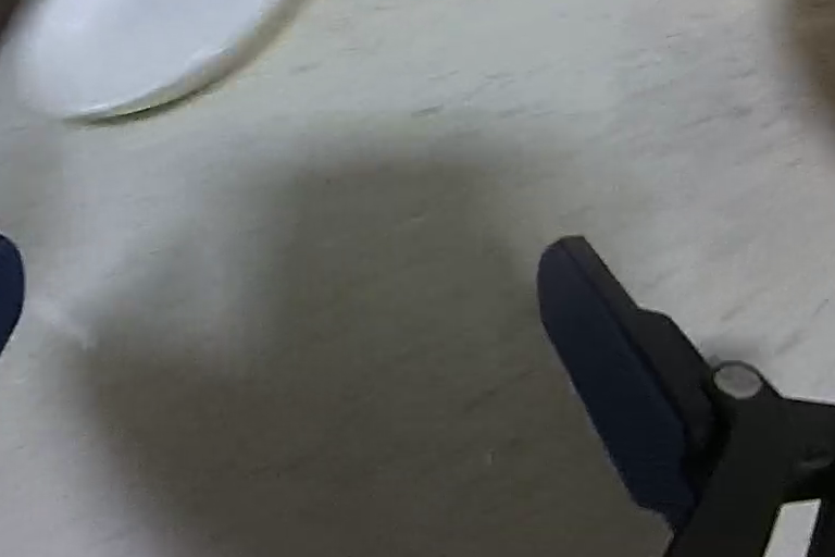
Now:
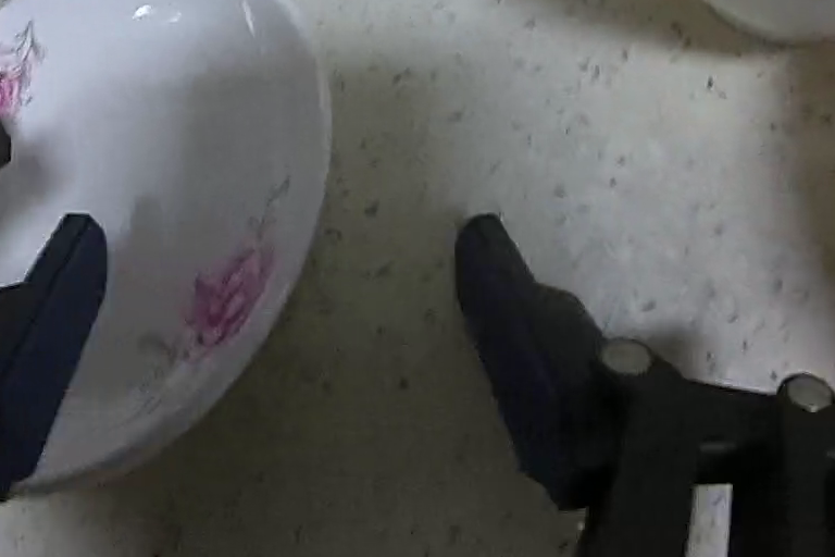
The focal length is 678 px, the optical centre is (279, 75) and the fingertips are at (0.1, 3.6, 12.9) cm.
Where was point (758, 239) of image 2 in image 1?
[775, 78]
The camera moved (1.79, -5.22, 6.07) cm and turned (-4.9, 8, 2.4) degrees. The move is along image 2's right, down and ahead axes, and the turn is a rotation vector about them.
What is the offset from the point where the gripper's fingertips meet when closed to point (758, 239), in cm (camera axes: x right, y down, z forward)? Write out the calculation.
Same point in image 1: (775, 78)
Lens distortion: too large to triangulate
Depth by eye ≈ 11.2 cm
Right of the camera ≈ 10.0 cm
Down from the camera ≈ 3.4 cm
Offset = (right, down, depth) - fingertips = (10.0, 3.4, 11.2) - (0.1, 3.6, 12.9) = (9.9, -0.2, -1.7) cm
Would the fingertips close on that exact spot? no
